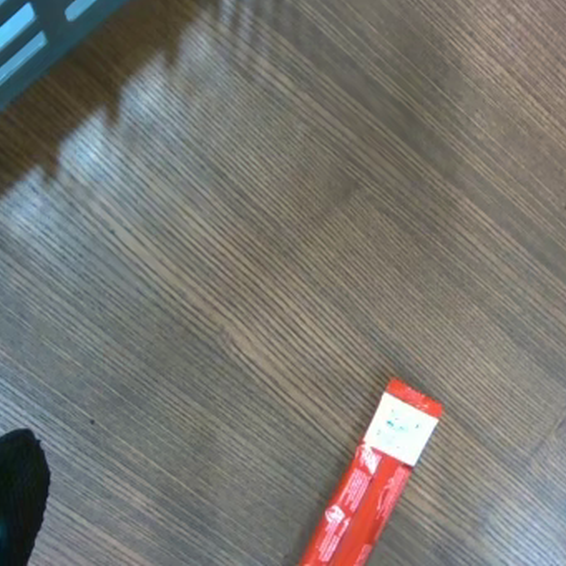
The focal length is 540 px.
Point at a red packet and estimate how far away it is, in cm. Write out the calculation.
Location: (405, 419)
Endpoints: (348, 471), (397, 496)
Apparent size = sqrt((397 - 348)**2 + (496 - 471)**2) = 55 px
Real size ~ 2.7 cm
Distance from the camera = focal length * real size / apparent size = 540 * 2.7 / 55 = 26.5 cm
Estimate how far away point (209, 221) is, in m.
0.25
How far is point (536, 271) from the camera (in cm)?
28.1
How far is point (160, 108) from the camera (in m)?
0.24
